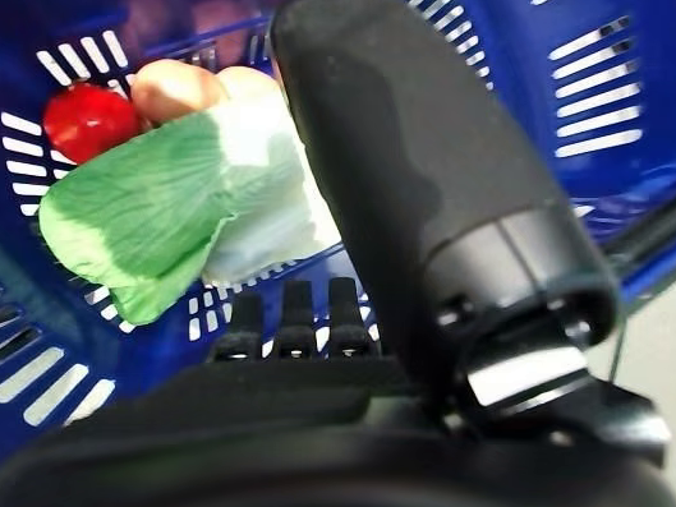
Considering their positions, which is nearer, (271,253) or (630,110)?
(630,110)

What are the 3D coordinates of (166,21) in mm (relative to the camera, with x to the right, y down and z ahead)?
(-128, -174, 291)

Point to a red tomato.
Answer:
[91,121]

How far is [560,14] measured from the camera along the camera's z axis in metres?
0.276

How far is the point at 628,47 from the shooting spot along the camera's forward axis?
0.249 m

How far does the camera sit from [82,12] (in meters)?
0.253

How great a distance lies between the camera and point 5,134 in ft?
0.810

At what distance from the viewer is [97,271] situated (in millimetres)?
250

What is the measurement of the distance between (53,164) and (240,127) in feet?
0.452

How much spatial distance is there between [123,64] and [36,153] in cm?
9.5

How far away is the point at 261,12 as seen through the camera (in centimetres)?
32.3

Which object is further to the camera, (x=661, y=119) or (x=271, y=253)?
(x=271, y=253)

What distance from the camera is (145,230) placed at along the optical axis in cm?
26.0

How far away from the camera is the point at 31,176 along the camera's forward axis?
262 mm

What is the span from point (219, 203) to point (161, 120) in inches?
3.75

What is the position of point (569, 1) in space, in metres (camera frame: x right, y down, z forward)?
(0.160, -0.175, 0.269)

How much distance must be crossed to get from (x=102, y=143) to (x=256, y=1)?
0.544 feet

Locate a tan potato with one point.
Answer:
(175,87)
